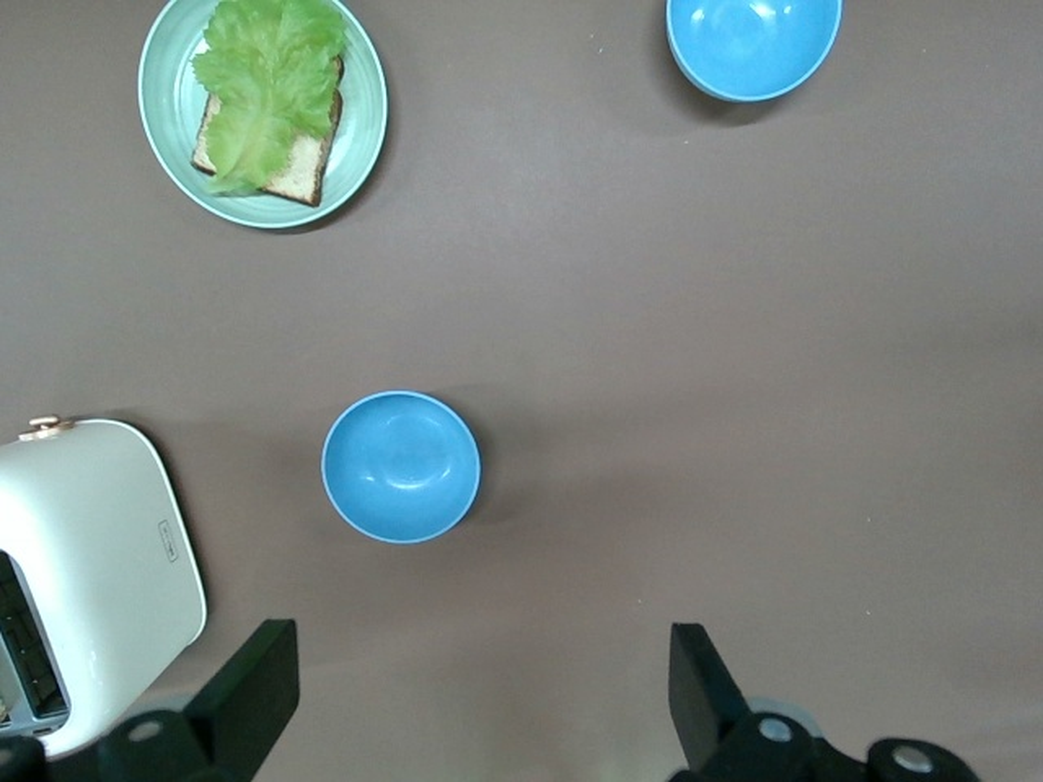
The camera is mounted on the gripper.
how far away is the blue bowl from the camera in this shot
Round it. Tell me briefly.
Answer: 58 cm from the camera.
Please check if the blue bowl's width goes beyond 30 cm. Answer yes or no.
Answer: No
